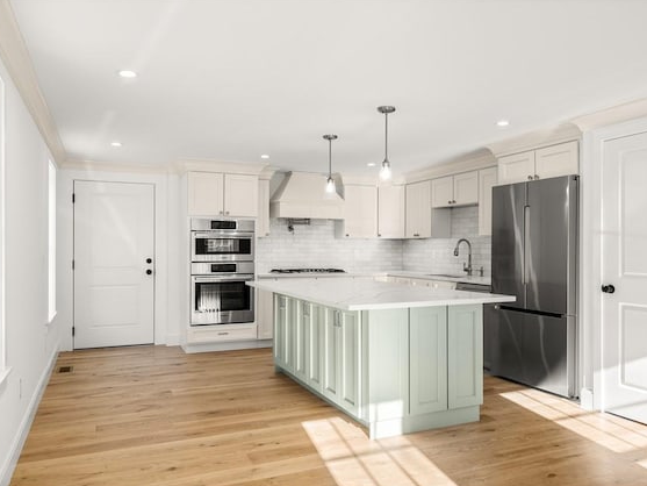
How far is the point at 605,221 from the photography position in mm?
3984

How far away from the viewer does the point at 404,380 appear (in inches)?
140

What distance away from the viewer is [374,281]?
16.4ft

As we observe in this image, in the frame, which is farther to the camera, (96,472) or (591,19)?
(96,472)

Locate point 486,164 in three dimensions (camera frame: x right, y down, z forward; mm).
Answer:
(1800, -867, 5743)

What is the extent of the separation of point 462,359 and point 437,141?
88.8 inches

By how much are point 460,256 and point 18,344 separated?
503 cm

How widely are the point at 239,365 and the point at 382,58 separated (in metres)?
3.88

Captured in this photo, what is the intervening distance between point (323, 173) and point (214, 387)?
350 centimetres

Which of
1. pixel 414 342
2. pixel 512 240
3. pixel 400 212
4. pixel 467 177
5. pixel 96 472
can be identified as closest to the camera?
pixel 96 472

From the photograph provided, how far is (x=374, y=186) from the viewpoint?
7476 mm

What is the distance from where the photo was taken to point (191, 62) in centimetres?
303

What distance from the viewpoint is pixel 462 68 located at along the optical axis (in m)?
3.05

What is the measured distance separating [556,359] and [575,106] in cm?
209

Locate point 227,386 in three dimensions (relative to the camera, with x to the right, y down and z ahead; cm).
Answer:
(-89, 132, 485)

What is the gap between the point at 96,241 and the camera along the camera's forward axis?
6679mm

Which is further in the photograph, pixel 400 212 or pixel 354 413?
pixel 400 212

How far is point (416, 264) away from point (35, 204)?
16.8 feet

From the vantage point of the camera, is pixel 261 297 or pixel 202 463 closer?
pixel 202 463

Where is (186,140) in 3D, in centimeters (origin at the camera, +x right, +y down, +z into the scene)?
(-135, -101, 518)

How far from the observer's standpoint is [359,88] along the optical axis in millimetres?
3461

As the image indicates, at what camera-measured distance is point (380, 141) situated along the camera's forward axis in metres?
5.12

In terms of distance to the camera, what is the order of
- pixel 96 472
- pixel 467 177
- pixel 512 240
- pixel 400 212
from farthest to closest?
pixel 400 212 → pixel 467 177 → pixel 512 240 → pixel 96 472
